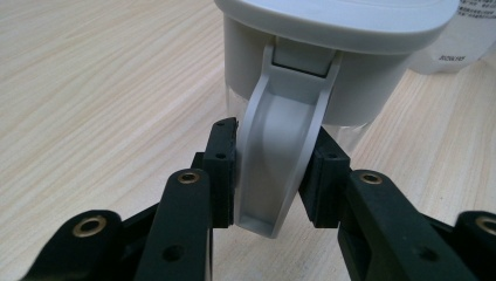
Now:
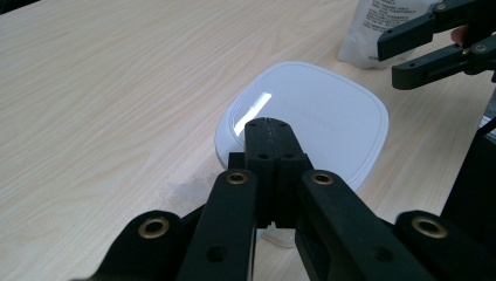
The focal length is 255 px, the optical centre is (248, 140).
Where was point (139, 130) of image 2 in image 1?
[98, 188]
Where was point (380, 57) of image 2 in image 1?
moved
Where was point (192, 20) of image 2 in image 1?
[180, 13]
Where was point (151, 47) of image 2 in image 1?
[122, 51]
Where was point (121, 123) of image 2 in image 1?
[67, 176]
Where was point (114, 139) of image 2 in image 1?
[52, 209]
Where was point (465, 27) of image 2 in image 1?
moved
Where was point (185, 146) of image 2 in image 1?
hidden
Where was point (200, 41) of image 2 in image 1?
[193, 41]
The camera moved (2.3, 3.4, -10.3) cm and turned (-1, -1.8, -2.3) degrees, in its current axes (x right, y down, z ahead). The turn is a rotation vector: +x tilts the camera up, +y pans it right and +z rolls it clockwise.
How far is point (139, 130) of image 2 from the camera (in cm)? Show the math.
Same point in image 1: (98, 188)
Lens distortion: small
Without the rotation = (98, 188) rotated by (1, 1.8, 2.3) degrees = (107, 177)
Disparity in y = 177 - 130 = 47 px
Pixels from centre = 177 - 140 = 37 px
Depth = (focal length * move down - pixels from centre * move ahead) / disparity = (255 * 3.4 - 37 * (-10.3)) / 47 = (867 - (-381.1)) / 47 = 1248.1 / 47 = 26.6 cm
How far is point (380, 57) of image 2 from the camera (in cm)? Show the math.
Same point in image 1: it moved, so can't triangulate
Depth by eye ~ 20.6 cm
